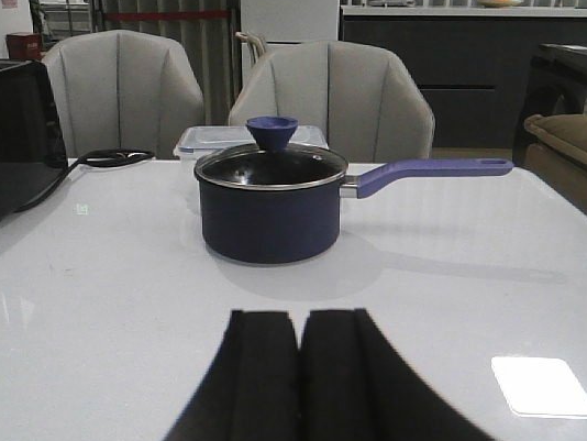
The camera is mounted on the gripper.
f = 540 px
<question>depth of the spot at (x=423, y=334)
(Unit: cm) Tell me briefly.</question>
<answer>Looks like 48.8 cm.</answer>
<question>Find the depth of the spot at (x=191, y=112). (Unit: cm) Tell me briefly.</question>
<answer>Roughly 142.8 cm.</answer>
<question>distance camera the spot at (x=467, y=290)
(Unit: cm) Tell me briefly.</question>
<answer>About 56.3 cm from the camera.</answer>
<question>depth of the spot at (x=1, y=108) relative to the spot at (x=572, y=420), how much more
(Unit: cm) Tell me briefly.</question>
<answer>I'd say 26.7 cm.</answer>
